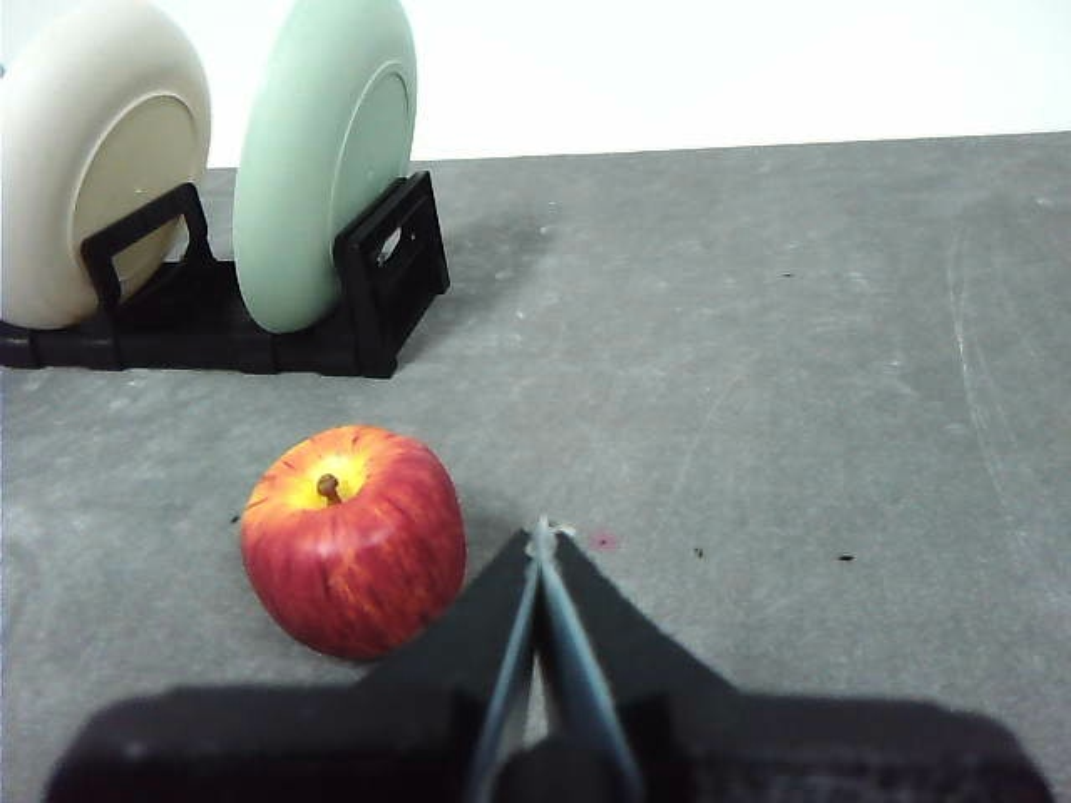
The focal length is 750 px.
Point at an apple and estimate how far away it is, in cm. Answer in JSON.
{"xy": [355, 539], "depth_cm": 22.3}
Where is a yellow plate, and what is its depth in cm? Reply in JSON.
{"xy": [92, 159], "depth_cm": 38.5}
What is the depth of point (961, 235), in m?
0.495
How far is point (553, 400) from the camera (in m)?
0.381
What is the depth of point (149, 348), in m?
0.436
